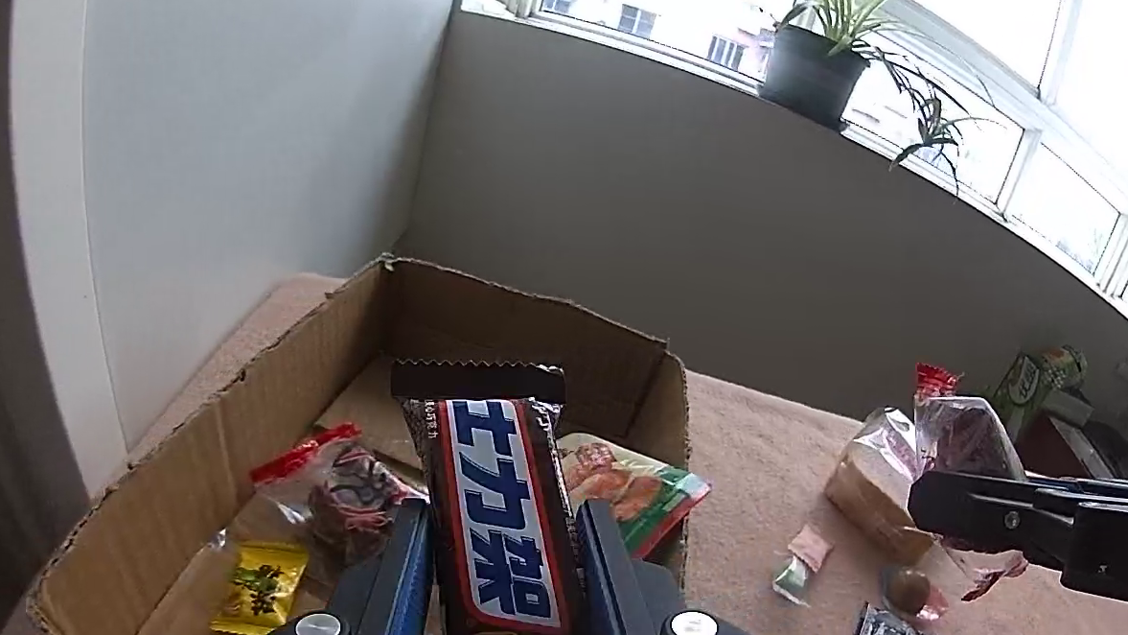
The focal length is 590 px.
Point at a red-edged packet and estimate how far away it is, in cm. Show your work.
Position in the image: (481, 424)
Endpoints: (433, 530), (572, 516)
Size in pixels = √((572 - 433)² + (530 - 516)²) = 140 px
Real size ≈ 2.7 cm
Distance = focal length × real size / size in pixels = 590 × 2.7 / 140 = 11.4 cm
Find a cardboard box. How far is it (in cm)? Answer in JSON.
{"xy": [130, 585], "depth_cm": 15.6}
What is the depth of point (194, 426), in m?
0.182
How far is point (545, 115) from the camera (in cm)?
72.1
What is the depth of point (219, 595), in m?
0.187
